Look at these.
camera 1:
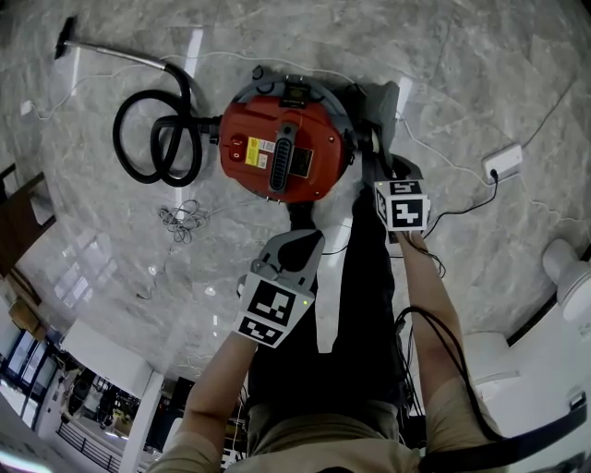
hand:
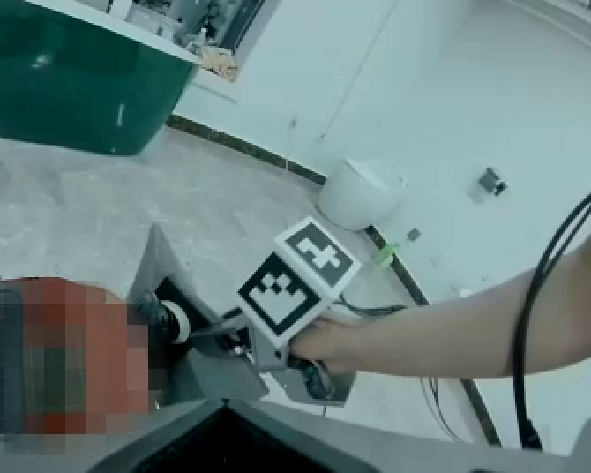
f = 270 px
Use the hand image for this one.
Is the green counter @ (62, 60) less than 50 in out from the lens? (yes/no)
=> yes
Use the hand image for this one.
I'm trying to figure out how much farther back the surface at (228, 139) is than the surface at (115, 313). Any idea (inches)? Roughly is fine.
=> 68 in
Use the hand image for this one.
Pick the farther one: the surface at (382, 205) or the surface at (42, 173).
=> the surface at (382, 205)
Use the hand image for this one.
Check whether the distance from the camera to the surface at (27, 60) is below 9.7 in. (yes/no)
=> no
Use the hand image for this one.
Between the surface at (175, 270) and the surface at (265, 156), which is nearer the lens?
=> the surface at (175, 270)
